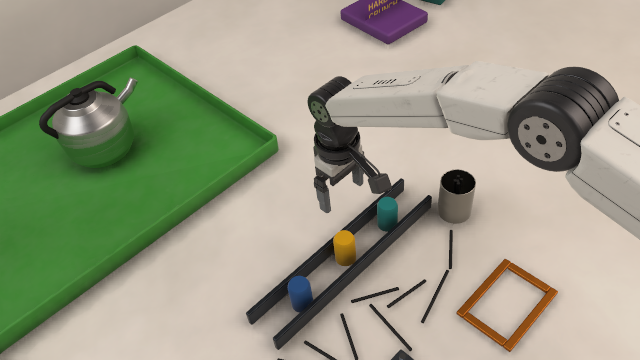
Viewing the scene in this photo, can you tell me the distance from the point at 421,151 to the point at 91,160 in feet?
2.397

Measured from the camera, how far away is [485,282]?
100.5 centimetres

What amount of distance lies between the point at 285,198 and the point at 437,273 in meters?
0.354

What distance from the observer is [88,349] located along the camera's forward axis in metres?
0.992

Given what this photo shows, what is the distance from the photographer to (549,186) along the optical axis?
1154mm

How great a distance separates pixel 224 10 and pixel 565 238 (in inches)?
47.38

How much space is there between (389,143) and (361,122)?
0.575 m

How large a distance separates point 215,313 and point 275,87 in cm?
65.6

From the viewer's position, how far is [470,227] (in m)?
1.101

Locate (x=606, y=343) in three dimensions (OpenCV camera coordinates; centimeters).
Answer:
(46.4, 26.5, 91.8)

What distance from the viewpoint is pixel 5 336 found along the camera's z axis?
3.238 ft

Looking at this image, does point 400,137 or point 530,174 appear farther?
point 400,137

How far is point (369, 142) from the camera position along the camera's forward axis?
4.232ft

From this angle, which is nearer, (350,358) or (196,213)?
(350,358)

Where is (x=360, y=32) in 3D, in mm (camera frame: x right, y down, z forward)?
(115, -417, 1602)

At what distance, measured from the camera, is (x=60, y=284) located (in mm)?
1084

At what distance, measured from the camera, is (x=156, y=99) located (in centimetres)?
145.8

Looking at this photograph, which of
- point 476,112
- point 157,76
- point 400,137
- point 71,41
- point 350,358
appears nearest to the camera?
point 476,112

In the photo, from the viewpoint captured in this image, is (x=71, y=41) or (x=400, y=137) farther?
(x=71, y=41)

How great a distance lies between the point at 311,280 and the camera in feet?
3.444

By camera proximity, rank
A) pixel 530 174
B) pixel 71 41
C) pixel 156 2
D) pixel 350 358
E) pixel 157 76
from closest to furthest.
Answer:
1. pixel 350 358
2. pixel 530 174
3. pixel 157 76
4. pixel 71 41
5. pixel 156 2

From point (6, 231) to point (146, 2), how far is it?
1.141 meters

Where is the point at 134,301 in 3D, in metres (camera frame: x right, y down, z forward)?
(-0.345, 0.226, 1.052)
